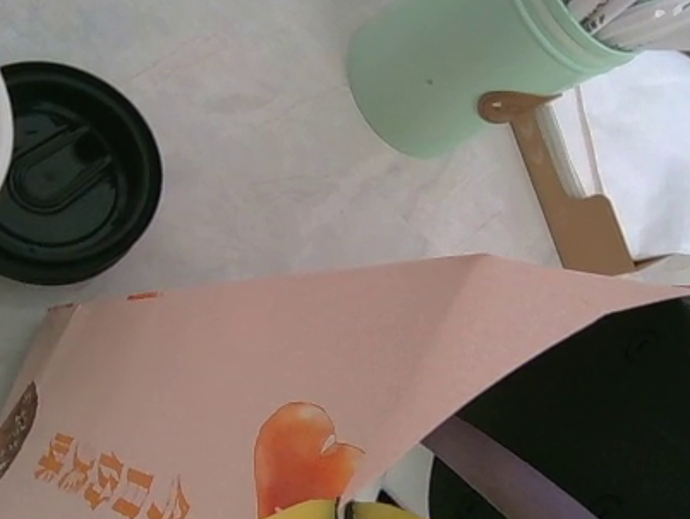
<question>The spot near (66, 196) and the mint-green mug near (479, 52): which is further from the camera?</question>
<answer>mint-green mug</answer>
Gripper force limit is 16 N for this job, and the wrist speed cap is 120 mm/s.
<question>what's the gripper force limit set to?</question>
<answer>16 N</answer>
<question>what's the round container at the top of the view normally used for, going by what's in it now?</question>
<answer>It's used to hold thin stick-like items upright so they're easy to grab.</answer>
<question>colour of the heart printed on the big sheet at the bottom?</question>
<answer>orange-red</answer>
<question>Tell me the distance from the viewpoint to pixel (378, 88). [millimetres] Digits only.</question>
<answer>432</answer>
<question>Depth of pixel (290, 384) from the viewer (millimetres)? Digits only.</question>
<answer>128</answer>
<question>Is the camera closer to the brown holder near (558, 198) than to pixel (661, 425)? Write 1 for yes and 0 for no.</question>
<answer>0</answer>
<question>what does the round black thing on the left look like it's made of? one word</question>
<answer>plastic</answer>
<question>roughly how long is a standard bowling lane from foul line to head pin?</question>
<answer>about 18 m (60 ft)</answer>
